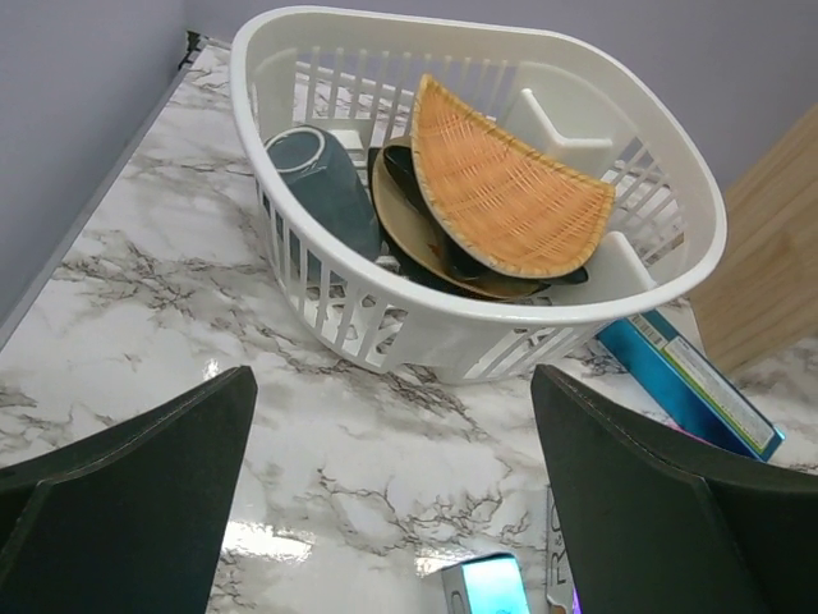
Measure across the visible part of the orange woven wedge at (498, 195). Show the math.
True span ≈ 19.1 cm
Opposite edges: (411, 142), (592, 252)
Apparent span = √((592 − 411)² + (252 − 142)²) = 212 px
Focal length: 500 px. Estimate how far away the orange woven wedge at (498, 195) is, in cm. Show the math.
Depth = focal length × true span / apparent span = 500 × 19.1 / 212 = 45.0 cm
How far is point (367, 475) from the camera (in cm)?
38.6
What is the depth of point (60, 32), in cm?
40.3
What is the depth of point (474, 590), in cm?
31.5
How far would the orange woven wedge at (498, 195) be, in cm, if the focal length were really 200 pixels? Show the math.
Depth = focal length × true span / apparent span = 200 × 19.1 / 212 = 18.0 cm
